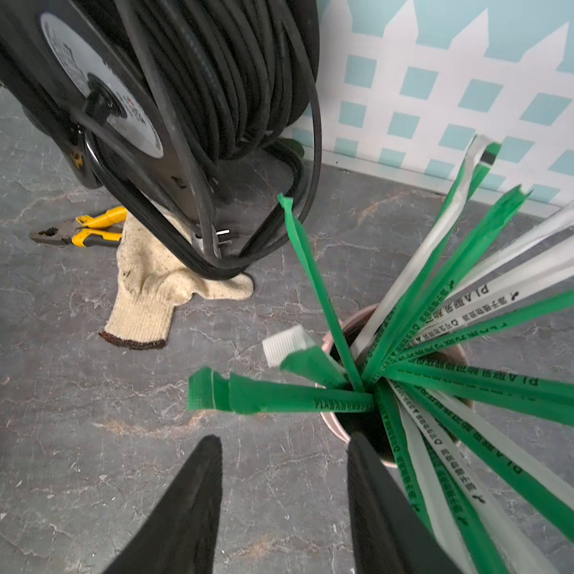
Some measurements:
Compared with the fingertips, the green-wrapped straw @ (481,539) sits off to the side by 8 centimeters right.
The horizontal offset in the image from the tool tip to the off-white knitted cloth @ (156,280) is 14 centimeters left.
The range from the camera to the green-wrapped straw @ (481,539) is 13 centimeters.
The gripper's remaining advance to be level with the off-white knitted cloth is 25 centimeters.
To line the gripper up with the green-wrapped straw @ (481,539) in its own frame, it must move 5 centimeters down.
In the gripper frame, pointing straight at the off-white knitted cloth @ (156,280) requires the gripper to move down.
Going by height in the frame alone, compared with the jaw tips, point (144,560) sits lower.
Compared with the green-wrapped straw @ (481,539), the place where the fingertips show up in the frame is higher.
